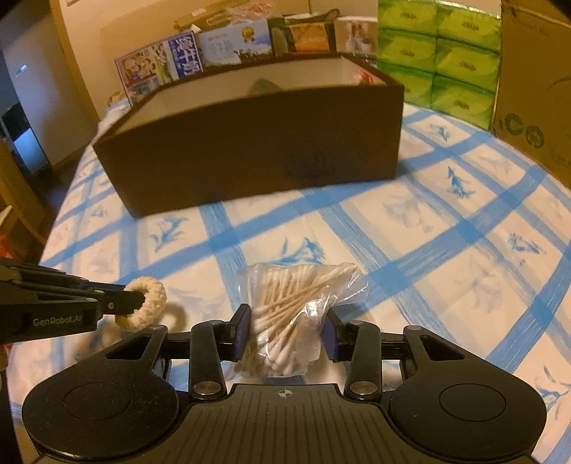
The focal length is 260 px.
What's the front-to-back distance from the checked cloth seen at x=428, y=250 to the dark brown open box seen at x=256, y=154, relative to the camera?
~4.3 centimeters.
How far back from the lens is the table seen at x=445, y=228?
~23.1 centimeters.
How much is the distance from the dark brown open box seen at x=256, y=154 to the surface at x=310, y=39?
~57.4 centimeters.
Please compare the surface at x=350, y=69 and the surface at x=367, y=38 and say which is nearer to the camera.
The surface at x=350, y=69.
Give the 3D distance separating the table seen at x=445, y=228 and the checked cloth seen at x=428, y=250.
~3.8 centimeters.
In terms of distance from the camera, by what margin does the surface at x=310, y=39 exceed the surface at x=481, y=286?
~38.5 centimeters.
